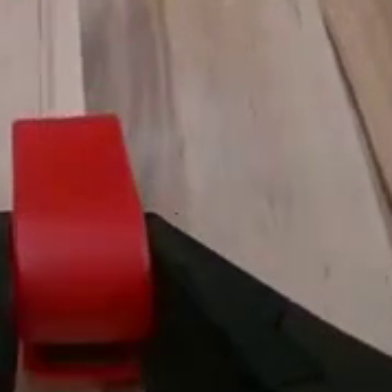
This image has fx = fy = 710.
**What's the distance from my viewpoint to the spot at pixel (82, 196)?
[A] 9 cm
[B] 15 cm**
A

**In this picture, how far from the camera is the small red stapler at (82, 240)?
[A] 14 cm
[B] 6 cm
[C] 9 cm**
C

**Find out if the spot at pixel (34, 274) is farther than 5 cm from the camera
[A] No
[B] Yes**
B

**Which is nearer to us in this shot, the spot at pixel (40, 145) or the spot at pixel (191, 324)?
[A] the spot at pixel (191, 324)
[B] the spot at pixel (40, 145)**
A

**Estimate depth: the spot at pixel (213, 257).
[A] 16 cm
[B] 9 cm**
B

